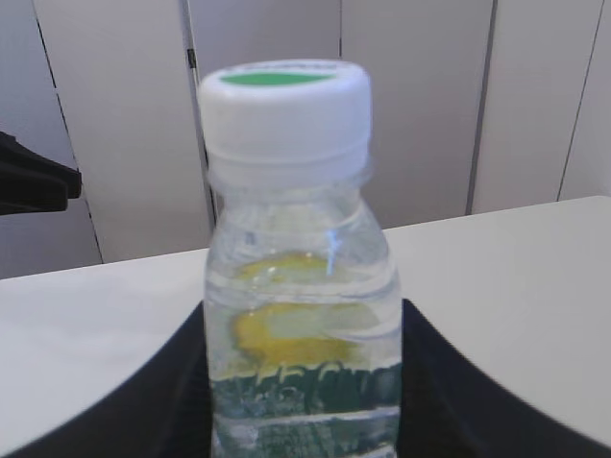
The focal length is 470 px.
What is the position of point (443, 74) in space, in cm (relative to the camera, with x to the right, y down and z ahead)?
(38.6, -43.4, 131.0)

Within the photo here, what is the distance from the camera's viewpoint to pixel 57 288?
79.6cm

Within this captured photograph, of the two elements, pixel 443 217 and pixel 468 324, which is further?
pixel 443 217

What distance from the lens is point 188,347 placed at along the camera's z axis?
9.3 centimetres

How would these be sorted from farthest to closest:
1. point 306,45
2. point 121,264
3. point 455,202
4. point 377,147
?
point 455,202
point 377,147
point 306,45
point 121,264

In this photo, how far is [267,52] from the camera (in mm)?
1216

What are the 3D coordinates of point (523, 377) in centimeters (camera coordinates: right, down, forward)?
(26.9, 18.4, 59.3)

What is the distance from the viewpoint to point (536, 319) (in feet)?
2.220

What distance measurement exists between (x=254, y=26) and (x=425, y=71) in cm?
48.3

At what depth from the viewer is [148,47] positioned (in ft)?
3.718

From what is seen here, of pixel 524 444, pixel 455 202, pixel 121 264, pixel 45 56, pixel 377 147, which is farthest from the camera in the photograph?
pixel 455 202

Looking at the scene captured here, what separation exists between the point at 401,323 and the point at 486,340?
23.74 inches

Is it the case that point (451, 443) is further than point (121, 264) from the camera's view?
No

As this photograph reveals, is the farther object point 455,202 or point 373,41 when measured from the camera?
point 455,202

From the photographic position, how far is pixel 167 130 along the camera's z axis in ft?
4.038

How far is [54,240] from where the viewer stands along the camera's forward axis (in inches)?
52.33

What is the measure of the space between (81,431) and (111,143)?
4.168 ft

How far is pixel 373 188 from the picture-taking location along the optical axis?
144.3cm

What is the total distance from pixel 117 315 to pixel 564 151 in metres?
1.016

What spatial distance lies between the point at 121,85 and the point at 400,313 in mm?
1213

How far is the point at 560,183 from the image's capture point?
1136mm

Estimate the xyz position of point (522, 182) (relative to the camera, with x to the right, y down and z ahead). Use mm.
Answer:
(579, -124, 1262)

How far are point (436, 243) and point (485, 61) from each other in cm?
71.6
